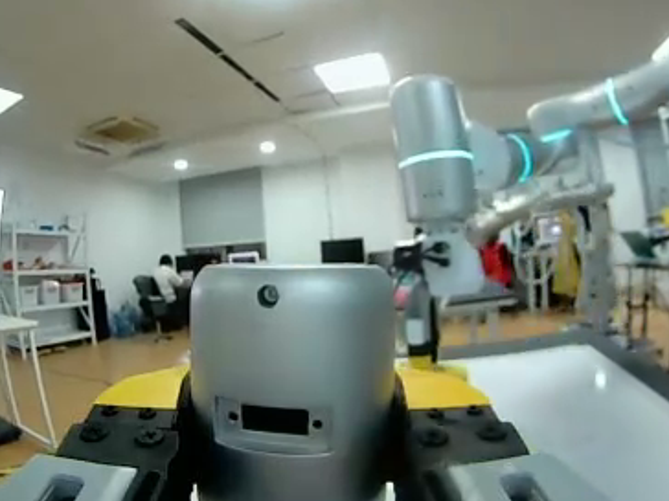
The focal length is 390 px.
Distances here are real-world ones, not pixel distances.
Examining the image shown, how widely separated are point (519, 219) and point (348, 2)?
1.805 metres

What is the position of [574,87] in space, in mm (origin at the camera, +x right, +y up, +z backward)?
(2885, 1802, -3660)

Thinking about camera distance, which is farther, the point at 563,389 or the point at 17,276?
the point at 17,276

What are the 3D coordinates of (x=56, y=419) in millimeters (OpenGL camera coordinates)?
(-1766, -1187, -1900)

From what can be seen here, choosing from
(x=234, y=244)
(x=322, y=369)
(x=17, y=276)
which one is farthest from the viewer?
(x=234, y=244)

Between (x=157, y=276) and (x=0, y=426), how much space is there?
3.844 metres

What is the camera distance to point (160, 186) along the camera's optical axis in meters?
5.686

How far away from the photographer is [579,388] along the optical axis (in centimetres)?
49.0

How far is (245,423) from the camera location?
0.077 metres

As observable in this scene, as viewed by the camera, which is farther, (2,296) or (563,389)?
(2,296)

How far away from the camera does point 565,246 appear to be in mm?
3929

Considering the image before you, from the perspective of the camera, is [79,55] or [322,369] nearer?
[322,369]

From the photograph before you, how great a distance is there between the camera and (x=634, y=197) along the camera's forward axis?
13.183ft

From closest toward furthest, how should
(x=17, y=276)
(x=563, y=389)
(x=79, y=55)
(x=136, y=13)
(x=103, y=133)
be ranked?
1. (x=563, y=389)
2. (x=136, y=13)
3. (x=79, y=55)
4. (x=17, y=276)
5. (x=103, y=133)

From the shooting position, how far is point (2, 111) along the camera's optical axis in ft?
8.774

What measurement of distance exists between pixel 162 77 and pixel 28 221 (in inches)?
104.63

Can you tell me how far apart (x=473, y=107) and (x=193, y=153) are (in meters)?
3.628

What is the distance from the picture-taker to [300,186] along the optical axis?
5.303 metres

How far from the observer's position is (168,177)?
5.485 meters

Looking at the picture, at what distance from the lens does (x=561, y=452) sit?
1.108 feet

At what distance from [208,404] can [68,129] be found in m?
4.729

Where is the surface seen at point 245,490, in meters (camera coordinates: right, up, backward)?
(-0.018, -0.055, -0.074)

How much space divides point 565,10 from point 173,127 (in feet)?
13.729
